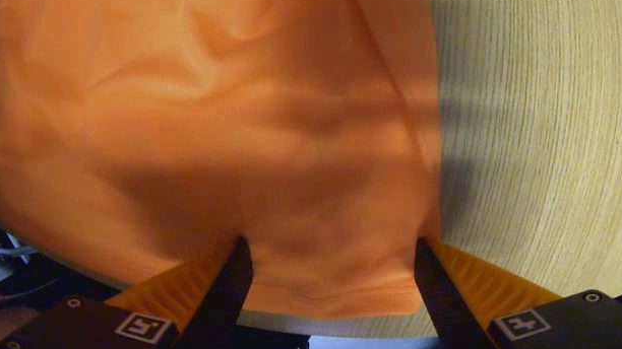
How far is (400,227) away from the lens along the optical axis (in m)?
0.151

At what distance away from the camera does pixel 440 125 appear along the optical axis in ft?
0.465

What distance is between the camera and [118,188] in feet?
0.500

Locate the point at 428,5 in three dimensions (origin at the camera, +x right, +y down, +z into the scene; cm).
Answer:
(5.6, -8.9, 12.8)

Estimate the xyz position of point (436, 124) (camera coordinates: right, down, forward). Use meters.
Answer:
(0.058, -0.025, 0.141)

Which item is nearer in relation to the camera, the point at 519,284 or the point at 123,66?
the point at 519,284

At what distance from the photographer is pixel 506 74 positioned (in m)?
0.133

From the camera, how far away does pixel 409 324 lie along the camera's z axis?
0.581 ft

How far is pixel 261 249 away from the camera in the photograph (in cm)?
15.7

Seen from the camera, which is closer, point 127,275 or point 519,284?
point 519,284

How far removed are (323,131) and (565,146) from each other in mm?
133

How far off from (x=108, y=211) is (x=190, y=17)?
12.4cm

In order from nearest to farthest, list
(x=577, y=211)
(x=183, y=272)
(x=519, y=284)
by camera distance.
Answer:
1. (x=519, y=284)
2. (x=183, y=272)
3. (x=577, y=211)

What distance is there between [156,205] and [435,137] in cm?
14.2

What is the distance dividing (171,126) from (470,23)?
6.08 inches

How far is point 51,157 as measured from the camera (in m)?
0.148

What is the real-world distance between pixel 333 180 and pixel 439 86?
2.73 inches

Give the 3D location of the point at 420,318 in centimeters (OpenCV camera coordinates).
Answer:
(6.3, 10.3, 17.5)

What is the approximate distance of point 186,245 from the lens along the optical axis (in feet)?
0.520

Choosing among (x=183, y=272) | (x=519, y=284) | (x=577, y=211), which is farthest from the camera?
(x=577, y=211)

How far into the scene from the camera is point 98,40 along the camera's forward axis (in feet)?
0.431

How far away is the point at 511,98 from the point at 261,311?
7.49 inches

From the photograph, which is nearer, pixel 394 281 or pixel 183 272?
pixel 183 272
